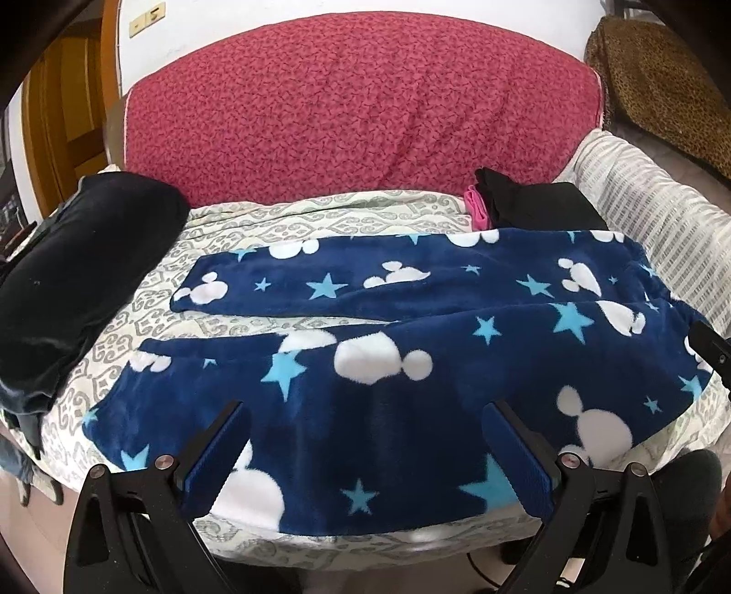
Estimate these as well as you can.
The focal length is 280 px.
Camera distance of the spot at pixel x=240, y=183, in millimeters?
About 560 mm from the camera.
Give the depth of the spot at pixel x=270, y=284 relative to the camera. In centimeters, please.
It's 37.8 cm away.
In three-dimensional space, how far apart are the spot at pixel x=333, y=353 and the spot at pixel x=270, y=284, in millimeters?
I'd say 185 mm.
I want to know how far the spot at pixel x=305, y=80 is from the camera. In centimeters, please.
It's roughly 42.9 cm from the lens.
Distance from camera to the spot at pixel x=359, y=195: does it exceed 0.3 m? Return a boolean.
True
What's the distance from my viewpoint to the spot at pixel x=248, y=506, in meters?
Maybe 0.159 m.
